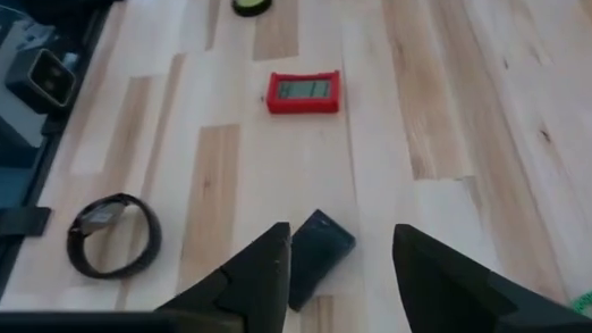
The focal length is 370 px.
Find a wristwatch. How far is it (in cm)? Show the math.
Pixel: (99, 215)
Edges: (100, 199), (126, 277)
Span in pixels = sqrt((126 - 100)**2 + (277 - 199)**2) = 82 px
True span ~ 6.0 cm
Depth = focal length * true span / span in pixels = 370 * 6.0 / 82 = 27.1 cm
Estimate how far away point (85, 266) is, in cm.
26.3
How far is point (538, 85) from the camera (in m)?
0.30
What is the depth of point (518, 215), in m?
0.25
